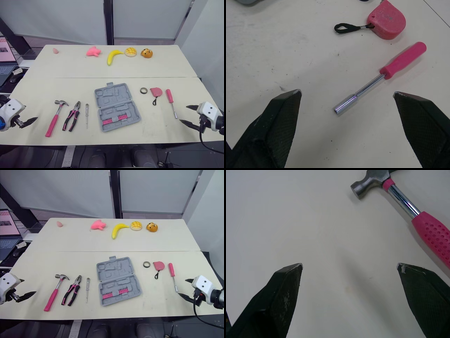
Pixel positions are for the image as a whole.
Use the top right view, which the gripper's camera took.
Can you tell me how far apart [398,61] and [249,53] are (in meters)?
0.204

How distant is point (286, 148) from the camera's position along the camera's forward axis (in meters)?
0.073

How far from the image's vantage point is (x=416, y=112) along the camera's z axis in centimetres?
7.4

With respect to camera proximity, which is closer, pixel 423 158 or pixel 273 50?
pixel 423 158

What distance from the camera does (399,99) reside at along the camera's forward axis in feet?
0.311

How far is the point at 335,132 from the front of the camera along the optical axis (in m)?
0.167

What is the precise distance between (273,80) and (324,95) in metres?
0.066

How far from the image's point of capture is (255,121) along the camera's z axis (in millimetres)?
61

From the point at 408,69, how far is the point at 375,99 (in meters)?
0.083

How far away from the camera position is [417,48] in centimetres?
21.3

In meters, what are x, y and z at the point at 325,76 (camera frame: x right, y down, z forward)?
(-0.017, -0.012, 0.186)

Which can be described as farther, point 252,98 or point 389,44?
point 389,44

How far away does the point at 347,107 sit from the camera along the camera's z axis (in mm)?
179

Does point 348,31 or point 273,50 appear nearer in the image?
point 273,50

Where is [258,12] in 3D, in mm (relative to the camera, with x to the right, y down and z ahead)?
(-111, -101, 188)

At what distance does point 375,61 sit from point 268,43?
156 millimetres

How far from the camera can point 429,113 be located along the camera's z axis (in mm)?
66
